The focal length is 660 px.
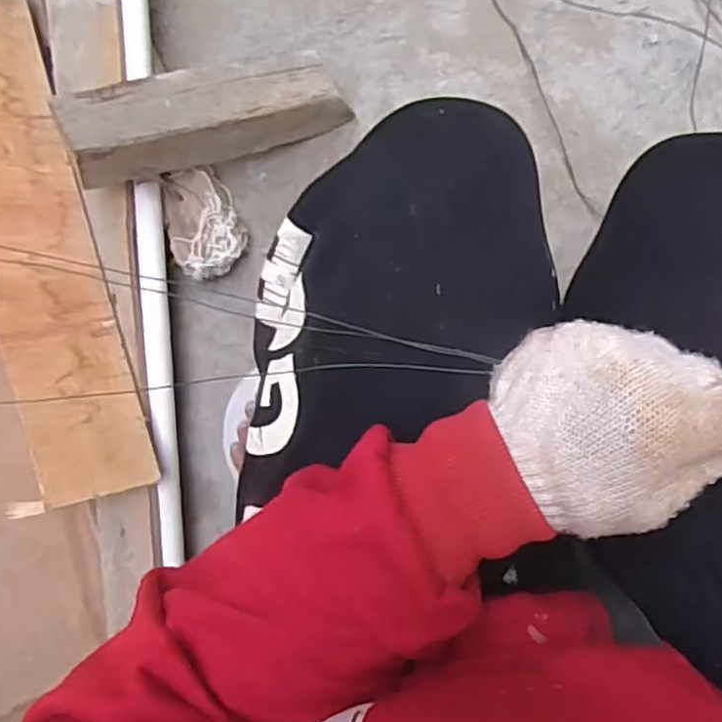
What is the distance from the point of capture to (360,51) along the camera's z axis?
650mm

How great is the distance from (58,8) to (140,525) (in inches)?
18.15

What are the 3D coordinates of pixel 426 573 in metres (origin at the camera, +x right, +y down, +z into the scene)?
(0.028, 0.088, 0.261)

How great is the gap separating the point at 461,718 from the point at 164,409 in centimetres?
41.9

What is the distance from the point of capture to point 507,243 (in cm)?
33.0

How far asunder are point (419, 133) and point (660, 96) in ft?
1.253

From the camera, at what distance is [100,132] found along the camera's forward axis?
20.69 inches

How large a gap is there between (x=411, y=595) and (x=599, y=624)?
0.114 m

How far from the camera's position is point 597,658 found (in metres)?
0.272

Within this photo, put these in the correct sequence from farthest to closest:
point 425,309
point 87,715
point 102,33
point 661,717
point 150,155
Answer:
point 102,33 → point 150,155 → point 425,309 → point 87,715 → point 661,717

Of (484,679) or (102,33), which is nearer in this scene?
(484,679)

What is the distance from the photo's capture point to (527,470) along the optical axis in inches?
10.30

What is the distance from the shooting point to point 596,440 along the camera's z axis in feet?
0.811

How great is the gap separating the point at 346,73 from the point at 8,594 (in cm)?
53.9

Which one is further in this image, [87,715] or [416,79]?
[416,79]

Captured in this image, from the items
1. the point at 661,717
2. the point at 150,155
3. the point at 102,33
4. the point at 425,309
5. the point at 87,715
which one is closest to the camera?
the point at 661,717

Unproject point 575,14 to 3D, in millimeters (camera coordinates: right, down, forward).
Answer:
(202, -317, 620)

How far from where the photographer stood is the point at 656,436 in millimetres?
236

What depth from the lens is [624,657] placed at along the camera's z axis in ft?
0.887

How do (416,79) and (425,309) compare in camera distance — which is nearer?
(425,309)

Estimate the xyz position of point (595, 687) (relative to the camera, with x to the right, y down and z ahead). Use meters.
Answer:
(0.097, 0.135, 0.251)

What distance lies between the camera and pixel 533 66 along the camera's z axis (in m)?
0.613

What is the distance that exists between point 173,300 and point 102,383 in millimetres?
95
